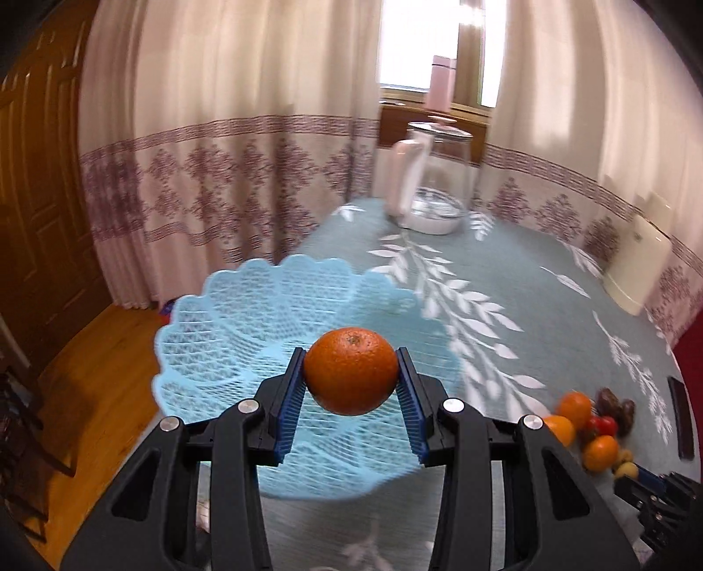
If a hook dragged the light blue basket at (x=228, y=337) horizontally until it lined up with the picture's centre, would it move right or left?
right
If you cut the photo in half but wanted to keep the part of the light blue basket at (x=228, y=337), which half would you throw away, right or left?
right
